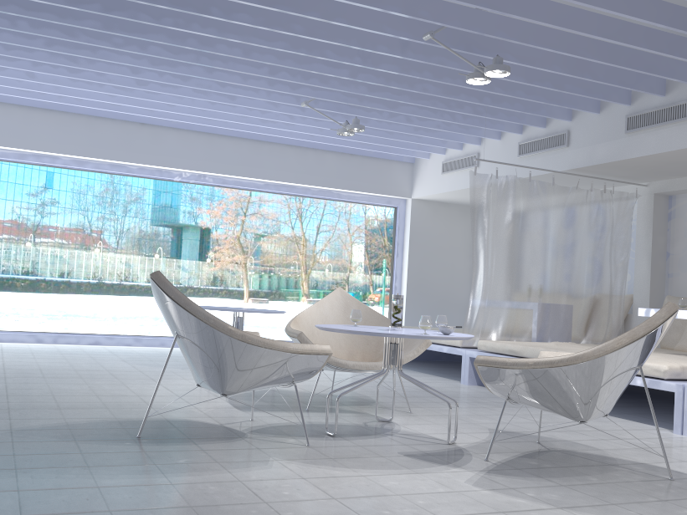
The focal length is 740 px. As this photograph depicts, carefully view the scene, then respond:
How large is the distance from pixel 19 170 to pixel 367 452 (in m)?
7.41

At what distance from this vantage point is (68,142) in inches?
304

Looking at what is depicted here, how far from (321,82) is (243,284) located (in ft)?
15.3

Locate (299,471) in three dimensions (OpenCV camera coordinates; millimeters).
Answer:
(-173, 836, 2880)

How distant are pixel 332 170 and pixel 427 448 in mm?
5885

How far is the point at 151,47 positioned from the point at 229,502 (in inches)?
166

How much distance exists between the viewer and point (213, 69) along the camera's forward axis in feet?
20.5

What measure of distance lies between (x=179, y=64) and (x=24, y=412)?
3388 millimetres

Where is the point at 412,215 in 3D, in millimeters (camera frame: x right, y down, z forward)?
(873, -539, 9515)

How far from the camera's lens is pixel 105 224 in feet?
31.4

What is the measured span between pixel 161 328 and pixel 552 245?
5366 mm

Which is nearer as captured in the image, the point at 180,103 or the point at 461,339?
the point at 461,339

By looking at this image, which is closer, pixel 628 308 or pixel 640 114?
pixel 640 114

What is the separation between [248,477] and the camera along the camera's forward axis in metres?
2.73

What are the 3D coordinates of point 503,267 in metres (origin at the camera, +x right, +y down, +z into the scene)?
(1.42, 0.09, 6.65)

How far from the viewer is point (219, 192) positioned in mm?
10256

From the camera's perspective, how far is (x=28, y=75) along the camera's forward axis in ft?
21.6

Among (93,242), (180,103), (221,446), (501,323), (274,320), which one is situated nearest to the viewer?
(221,446)

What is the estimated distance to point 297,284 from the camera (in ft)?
35.2

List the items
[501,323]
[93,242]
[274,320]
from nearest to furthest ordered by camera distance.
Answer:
[501,323]
[93,242]
[274,320]

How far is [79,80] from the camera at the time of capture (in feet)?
22.2

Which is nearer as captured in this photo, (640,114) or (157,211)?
(640,114)

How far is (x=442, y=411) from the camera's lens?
475 cm
